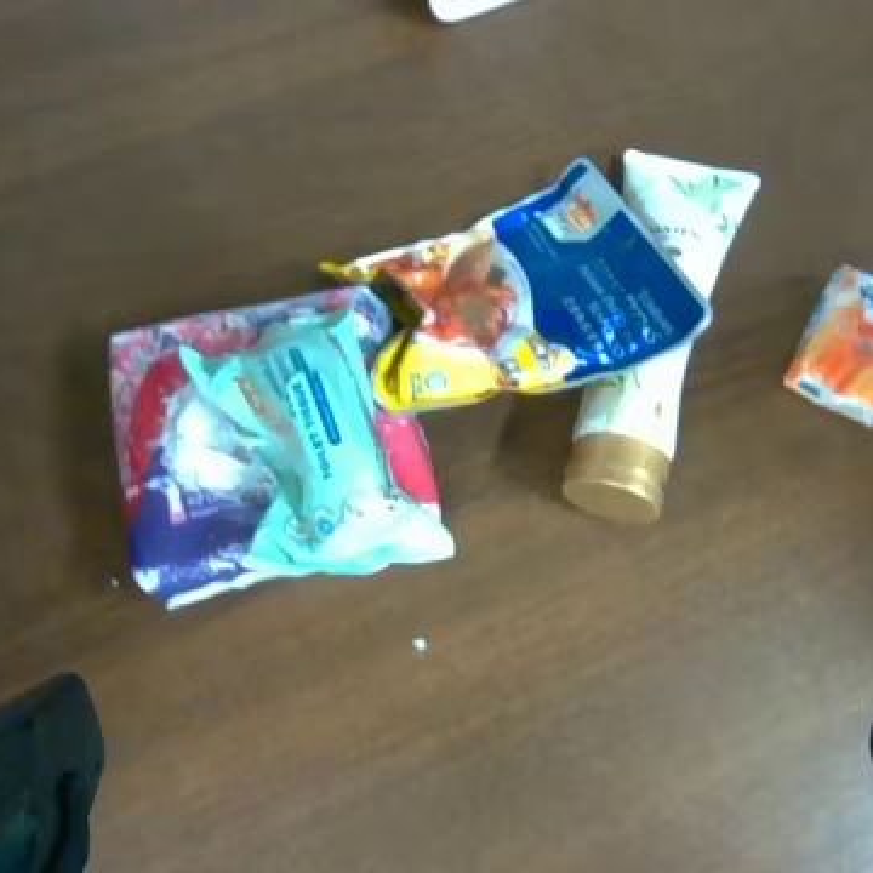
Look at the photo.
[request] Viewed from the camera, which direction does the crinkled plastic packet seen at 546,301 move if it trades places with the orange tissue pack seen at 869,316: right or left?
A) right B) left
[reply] A) right
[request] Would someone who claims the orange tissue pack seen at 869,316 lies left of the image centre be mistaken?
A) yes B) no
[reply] A) yes
